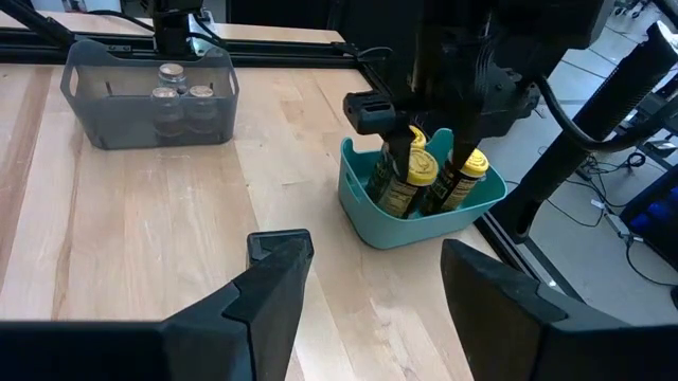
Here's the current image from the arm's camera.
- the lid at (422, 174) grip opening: 3.2 centimetres
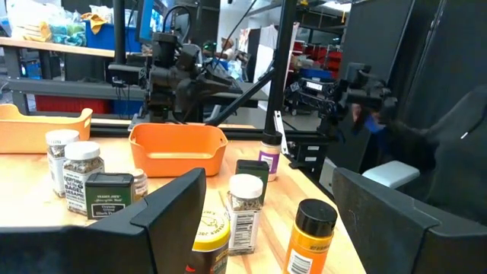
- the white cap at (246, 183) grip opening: 4.3 centimetres
